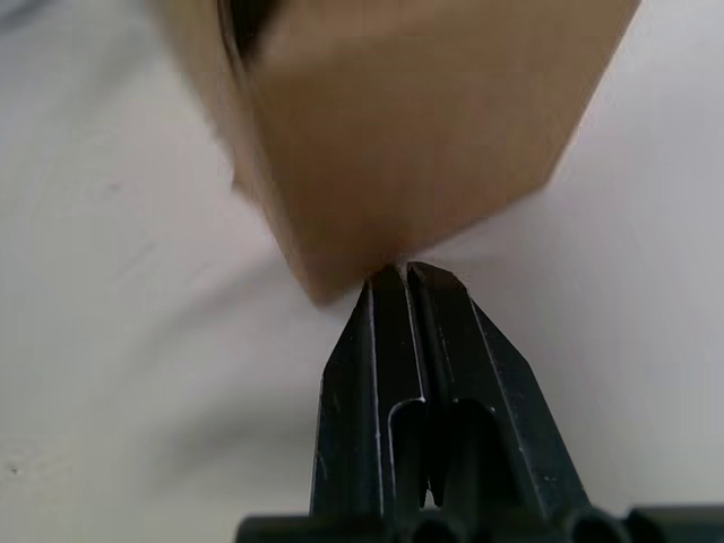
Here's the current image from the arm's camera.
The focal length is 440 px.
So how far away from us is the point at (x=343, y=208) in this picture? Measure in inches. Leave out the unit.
2.8

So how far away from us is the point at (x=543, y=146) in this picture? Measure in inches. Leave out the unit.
3.7

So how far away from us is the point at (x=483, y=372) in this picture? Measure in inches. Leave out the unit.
2.4

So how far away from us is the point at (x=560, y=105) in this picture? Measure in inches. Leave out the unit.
3.2

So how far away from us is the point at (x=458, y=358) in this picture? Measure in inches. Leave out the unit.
2.5

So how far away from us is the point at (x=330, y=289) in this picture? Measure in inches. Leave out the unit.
3.7

